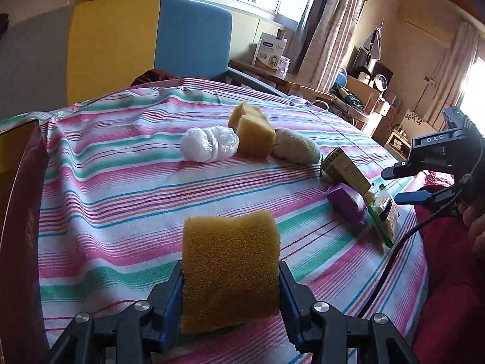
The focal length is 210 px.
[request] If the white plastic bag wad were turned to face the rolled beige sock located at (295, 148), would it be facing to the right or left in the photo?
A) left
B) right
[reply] B
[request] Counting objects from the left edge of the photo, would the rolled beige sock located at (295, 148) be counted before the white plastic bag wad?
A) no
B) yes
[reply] A
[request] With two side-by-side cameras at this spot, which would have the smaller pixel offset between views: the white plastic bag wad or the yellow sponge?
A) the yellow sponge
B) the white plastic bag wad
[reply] B
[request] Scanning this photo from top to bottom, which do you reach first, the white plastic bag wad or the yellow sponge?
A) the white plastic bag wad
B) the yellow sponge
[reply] A
